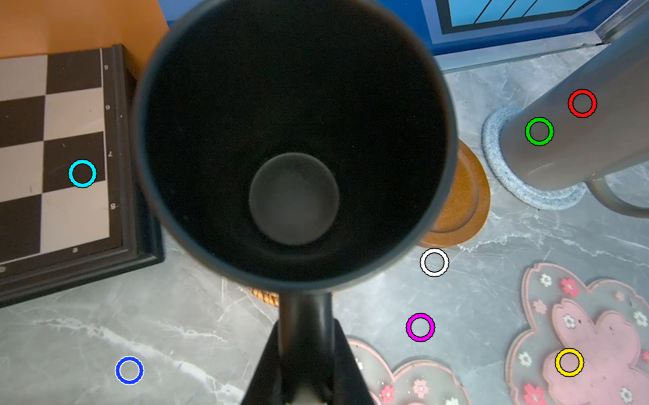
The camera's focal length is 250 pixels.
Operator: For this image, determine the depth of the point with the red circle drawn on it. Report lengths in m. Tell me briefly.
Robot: 0.190 m or so.
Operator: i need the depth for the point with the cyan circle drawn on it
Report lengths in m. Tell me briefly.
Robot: 0.148 m.
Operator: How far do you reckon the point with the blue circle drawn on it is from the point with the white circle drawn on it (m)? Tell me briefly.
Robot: About 0.232 m apart.
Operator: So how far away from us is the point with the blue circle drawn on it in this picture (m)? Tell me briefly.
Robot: 0.155 m.
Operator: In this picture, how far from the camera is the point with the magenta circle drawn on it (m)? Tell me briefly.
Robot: Depth: 0.198 m.
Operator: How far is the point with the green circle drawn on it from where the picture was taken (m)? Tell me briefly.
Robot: 0.220 m, roughly.
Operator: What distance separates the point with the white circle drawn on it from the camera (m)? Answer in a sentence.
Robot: It's about 0.215 m away.
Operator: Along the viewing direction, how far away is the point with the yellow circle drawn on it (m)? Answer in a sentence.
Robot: The point with the yellow circle drawn on it sits about 0.211 m away.
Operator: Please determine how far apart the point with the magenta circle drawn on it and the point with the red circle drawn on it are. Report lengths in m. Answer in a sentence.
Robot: My estimate is 0.193 m.
